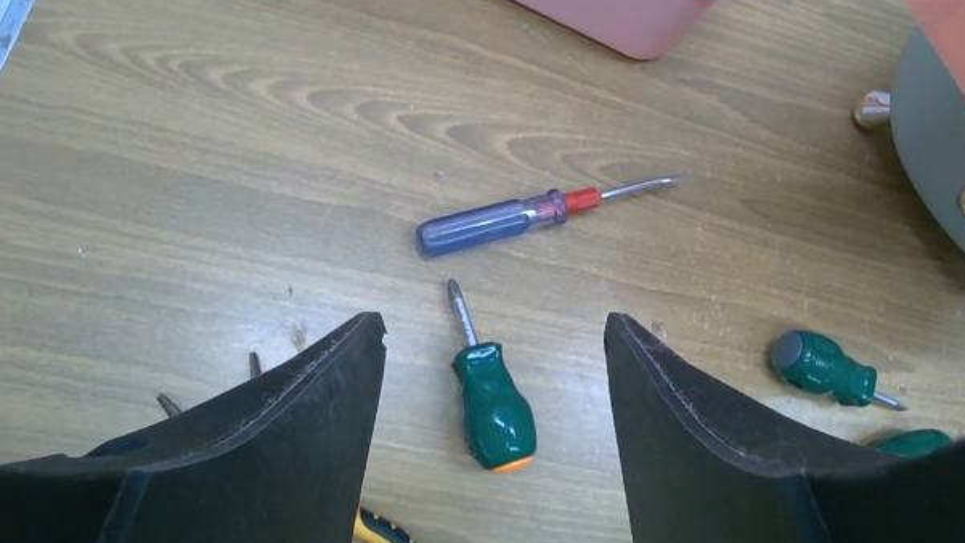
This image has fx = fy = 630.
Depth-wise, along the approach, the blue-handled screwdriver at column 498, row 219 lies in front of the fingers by 14.5 cm.
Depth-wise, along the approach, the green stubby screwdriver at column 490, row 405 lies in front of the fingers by 5.2 cm.
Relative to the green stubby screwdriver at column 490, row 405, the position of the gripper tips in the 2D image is higher.
